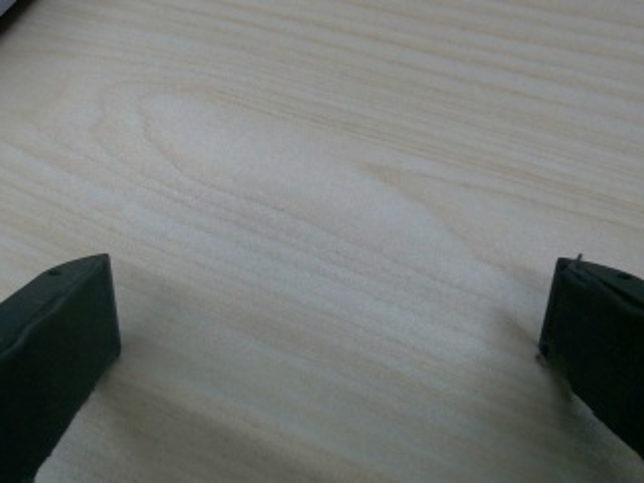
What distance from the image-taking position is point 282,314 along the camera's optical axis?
10.1 cm

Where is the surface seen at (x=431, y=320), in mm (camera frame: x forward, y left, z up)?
(103, -25, -18)

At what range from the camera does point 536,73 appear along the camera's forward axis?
0.466 ft

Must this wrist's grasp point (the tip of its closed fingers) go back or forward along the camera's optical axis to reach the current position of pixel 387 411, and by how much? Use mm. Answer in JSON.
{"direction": "back", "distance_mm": 19}

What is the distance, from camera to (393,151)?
12.5 centimetres

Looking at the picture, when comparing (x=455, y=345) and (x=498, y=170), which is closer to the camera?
(x=455, y=345)

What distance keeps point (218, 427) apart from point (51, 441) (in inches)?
1.40

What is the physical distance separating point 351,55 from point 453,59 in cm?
3.3

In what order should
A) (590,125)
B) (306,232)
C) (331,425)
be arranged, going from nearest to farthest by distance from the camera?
(331,425)
(306,232)
(590,125)

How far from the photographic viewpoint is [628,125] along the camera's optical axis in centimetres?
13.4

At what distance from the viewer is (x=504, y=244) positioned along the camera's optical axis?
0.372 feet

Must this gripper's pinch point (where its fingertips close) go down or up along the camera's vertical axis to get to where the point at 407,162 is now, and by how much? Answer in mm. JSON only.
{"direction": "up", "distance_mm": 28}

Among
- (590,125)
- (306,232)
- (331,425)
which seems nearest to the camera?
(331,425)

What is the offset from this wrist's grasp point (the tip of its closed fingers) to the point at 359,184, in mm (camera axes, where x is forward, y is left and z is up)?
(7, -10, 22)

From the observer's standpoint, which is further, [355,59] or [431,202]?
[355,59]

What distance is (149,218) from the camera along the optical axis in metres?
0.11

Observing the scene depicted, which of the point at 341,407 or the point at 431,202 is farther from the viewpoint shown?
the point at 431,202

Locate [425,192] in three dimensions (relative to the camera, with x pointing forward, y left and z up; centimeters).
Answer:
(11.9, -2.7, 1.3)

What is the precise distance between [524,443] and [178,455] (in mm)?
71

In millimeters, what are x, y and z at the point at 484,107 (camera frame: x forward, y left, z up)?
(134, -48, 40)

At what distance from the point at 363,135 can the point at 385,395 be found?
7.1 centimetres

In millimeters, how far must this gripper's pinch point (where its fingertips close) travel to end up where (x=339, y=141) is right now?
37

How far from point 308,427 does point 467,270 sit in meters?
0.05

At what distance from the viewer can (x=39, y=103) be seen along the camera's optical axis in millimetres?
126

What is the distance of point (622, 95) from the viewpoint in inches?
5.48

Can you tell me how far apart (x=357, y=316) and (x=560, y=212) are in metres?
0.06

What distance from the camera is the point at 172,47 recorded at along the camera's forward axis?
0.14 m
